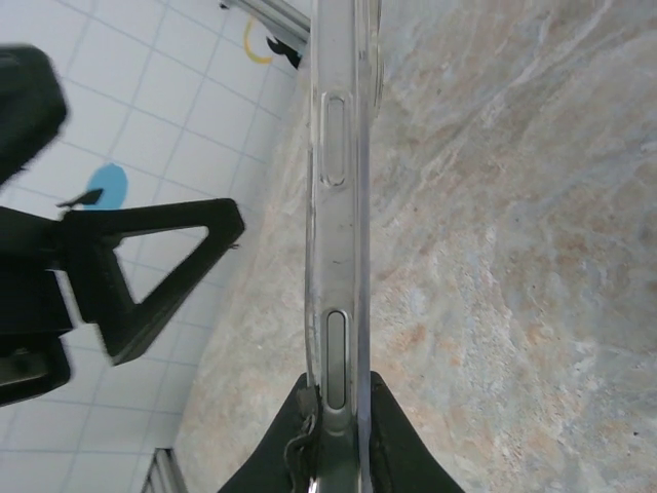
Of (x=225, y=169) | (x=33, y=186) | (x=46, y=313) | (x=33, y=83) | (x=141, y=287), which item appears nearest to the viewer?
(x=33, y=83)

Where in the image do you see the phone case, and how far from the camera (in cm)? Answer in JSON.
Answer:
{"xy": [334, 185], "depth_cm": 7.6}

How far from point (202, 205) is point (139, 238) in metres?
0.494

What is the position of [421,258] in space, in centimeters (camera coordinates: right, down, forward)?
(6.2, 0.8, 28.1)

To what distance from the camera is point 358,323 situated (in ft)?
0.239

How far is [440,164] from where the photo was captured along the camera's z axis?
29.4 cm

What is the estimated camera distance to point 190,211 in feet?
0.536

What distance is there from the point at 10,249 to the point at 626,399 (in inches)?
9.51

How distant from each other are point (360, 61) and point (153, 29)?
641 mm

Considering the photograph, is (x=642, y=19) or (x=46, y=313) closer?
(x=46, y=313)

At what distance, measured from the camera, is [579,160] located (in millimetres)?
208

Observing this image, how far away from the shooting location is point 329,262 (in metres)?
0.074

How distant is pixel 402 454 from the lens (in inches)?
2.32

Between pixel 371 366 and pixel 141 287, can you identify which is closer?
pixel 371 366

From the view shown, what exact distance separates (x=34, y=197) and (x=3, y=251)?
1.593ft

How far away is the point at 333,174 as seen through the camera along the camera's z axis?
0.250 ft

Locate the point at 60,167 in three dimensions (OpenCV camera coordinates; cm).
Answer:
(-37.0, -10.7, 54.0)

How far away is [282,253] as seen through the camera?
47.2cm
